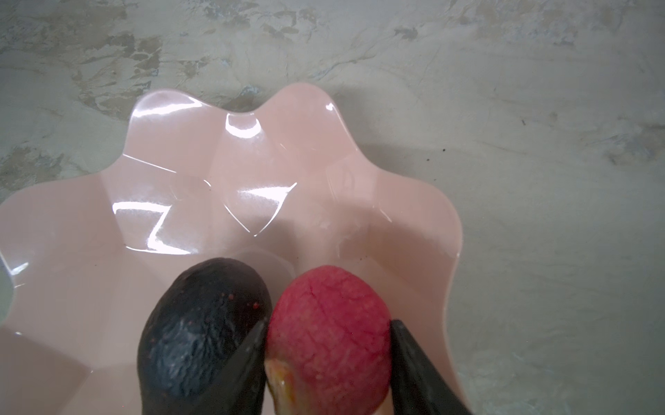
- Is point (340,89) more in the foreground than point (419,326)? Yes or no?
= No
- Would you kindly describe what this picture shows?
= A dark gripper holds a rounded red object over a glossy pale pink bowl with a wavy rim, beside a dark oval object, on a mottled grey surface.
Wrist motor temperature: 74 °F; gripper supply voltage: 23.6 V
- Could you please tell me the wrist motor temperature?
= 74 °F
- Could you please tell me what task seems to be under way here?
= The gripper seems to be picking up a round item from a bowl or placing it there.
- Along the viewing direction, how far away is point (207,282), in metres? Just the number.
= 0.121
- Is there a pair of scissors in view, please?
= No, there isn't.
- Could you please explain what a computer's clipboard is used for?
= It temporarily holds copied or cut content so that it can be pasted elsewhere.
